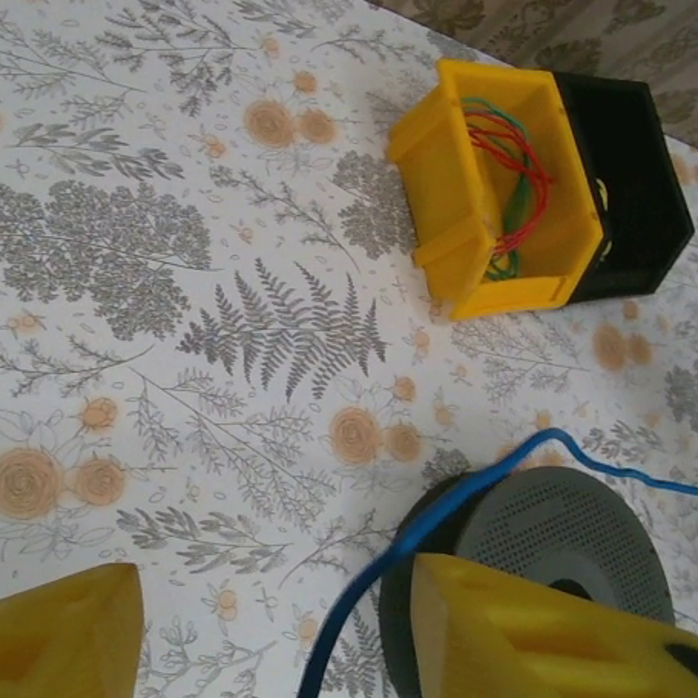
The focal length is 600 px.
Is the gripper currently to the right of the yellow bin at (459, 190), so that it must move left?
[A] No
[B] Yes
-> A
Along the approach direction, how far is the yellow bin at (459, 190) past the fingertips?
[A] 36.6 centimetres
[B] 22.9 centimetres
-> A
